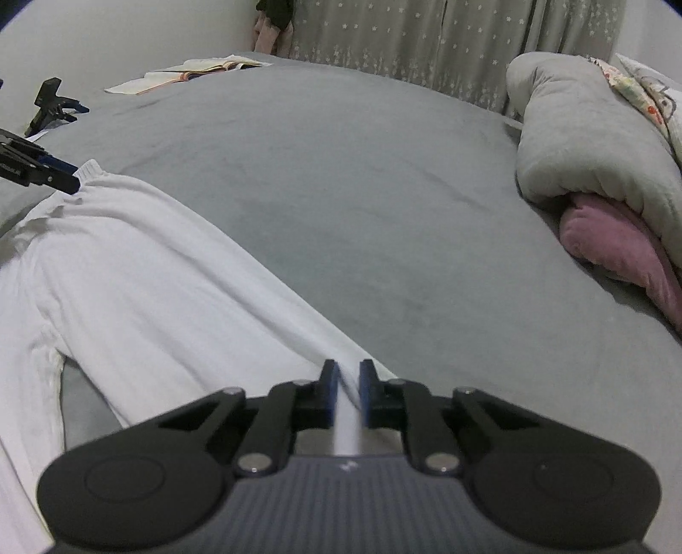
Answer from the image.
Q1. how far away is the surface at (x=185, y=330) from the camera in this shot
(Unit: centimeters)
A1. 15 centimeters

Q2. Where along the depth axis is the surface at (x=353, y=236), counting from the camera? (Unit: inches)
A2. 10 inches

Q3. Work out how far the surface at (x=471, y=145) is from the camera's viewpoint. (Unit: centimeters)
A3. 53 centimeters

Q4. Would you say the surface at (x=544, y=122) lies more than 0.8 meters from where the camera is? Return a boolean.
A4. False

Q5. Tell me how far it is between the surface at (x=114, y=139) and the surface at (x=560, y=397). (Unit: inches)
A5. 26 inches

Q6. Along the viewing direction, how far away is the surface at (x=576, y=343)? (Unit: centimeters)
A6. 21 centimeters

